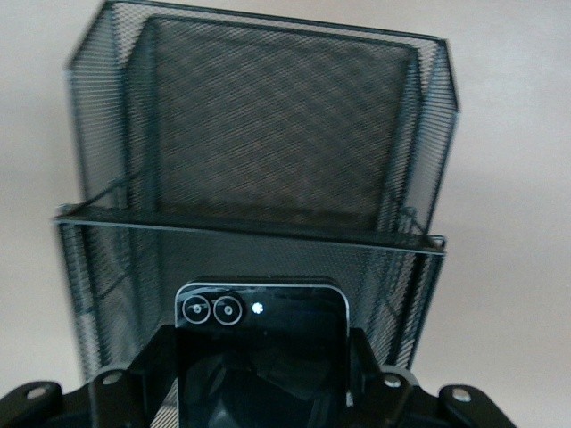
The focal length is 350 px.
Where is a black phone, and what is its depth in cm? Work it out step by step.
Pixel: (262, 343)
Endpoints: (177, 353), (347, 353)
Size in the image = 347 - 177 = 170 px
Actual size: about 7.0 cm
Depth = focal length * actual size / size in the image = 350 * 7.0 / 170 = 14.4 cm
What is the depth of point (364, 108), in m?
0.334
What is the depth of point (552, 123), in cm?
34.3
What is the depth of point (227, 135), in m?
0.344
